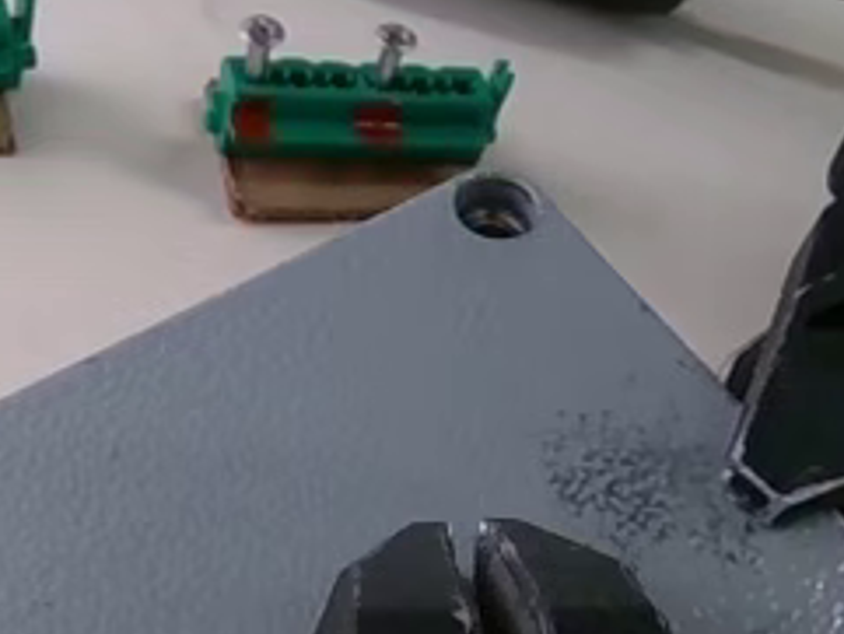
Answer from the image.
Input: gripper aperture needed for the green connector block located at (327,113) (inches)? Number only.
Output: 0.6
Input: Can you tell how far the green connector block located at (327,113) is from the camera (inches)? Number only.
Output: 8.5
Input: Guess the length of the green connector block located at (327,113). (Unit: inches) Number only.
Output: 1.9
